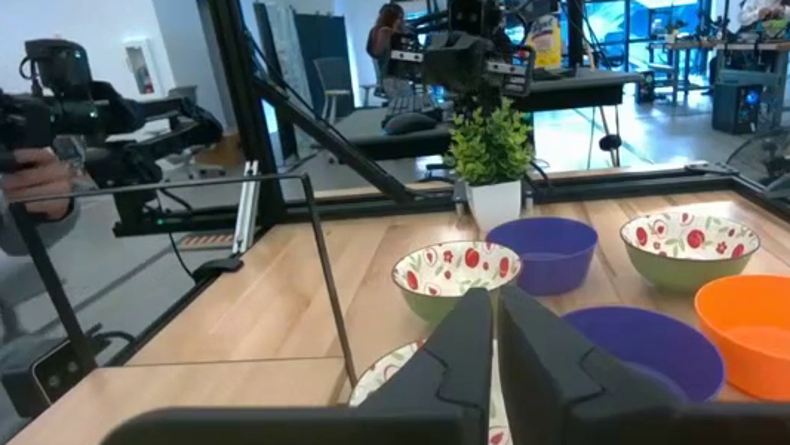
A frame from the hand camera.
**Is the black bar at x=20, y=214 right of the claw?**
Nope

**Is 40cm of forward travel enough to carry the fingertips beyond the point where they line up with the black bar?**
Yep

